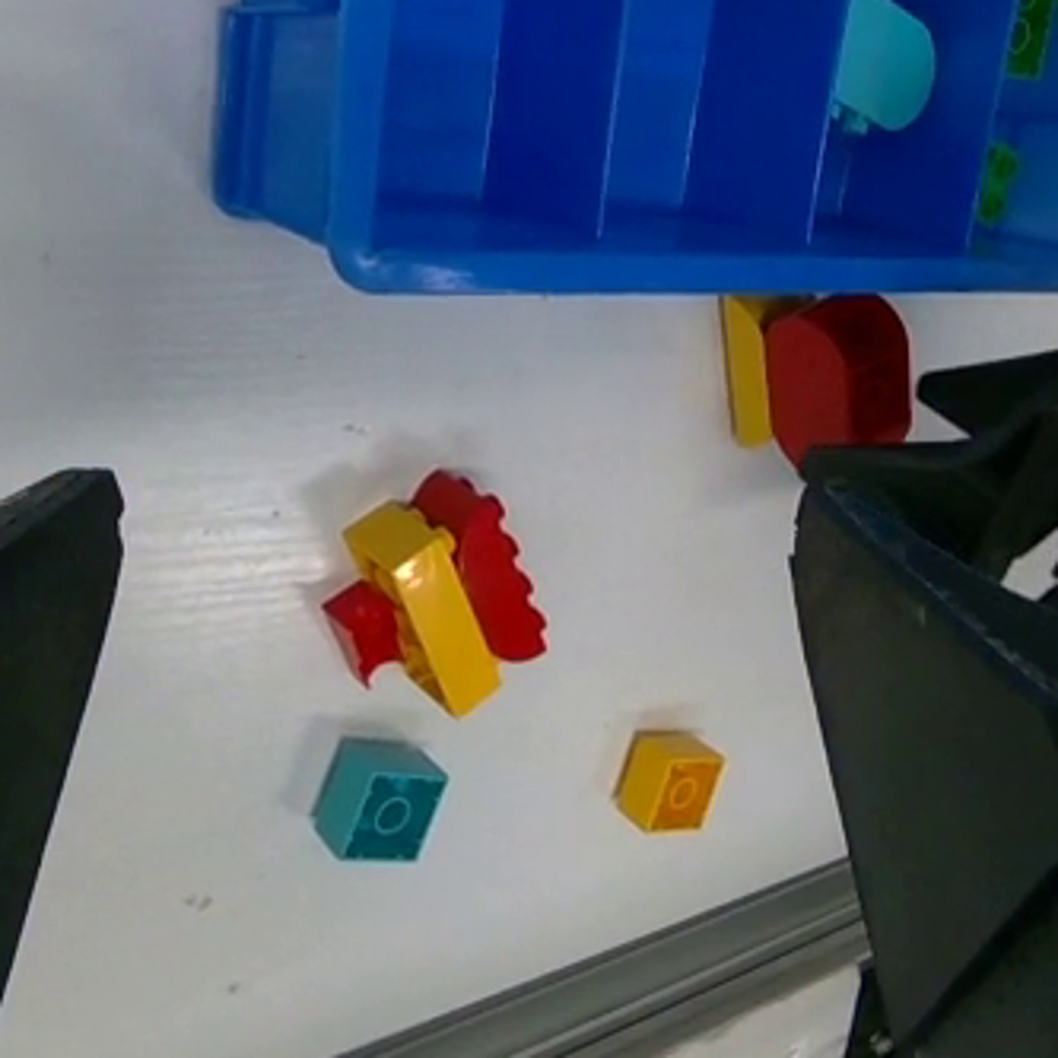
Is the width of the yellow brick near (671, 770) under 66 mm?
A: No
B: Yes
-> B
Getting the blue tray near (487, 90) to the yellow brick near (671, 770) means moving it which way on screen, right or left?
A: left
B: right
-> B
